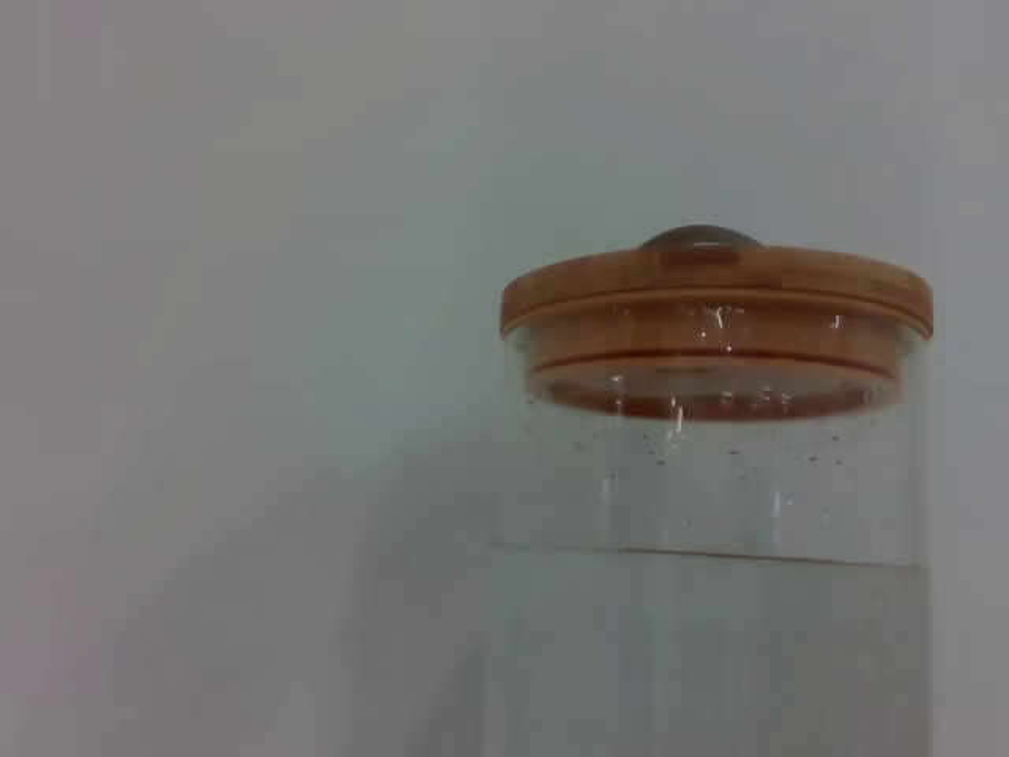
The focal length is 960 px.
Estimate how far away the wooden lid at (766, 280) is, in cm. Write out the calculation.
Actual span: about 12.7 cm
Edges: (516, 280), (923, 281)
Apparent span = sqrt((923 - 516)^2 + (281 - 280)^2) = 407 px
Depth = focal length * actual span / apparent span = 960 * 12.7 / 407 = 30.0 cm
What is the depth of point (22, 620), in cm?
40.8
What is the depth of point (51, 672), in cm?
40.6
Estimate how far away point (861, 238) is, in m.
0.511
